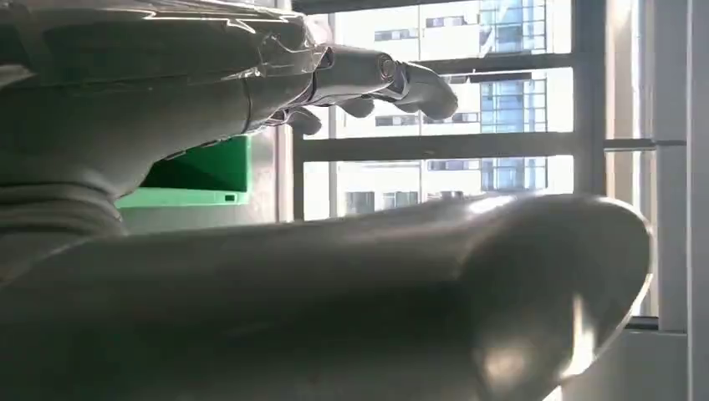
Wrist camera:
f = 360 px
Depth of pixel 175,183 from the viewer (millimetres)? No need to be exact. Write numbers in words. Four hundred thirty millimetres.
how far apart pixel 197,154 and pixel 175,183
[millimetres] No need to be exact. Write numbers in words. Forty-five millimetres.
Distance of pixel 197,154 from camera < 230 millimetres? No.
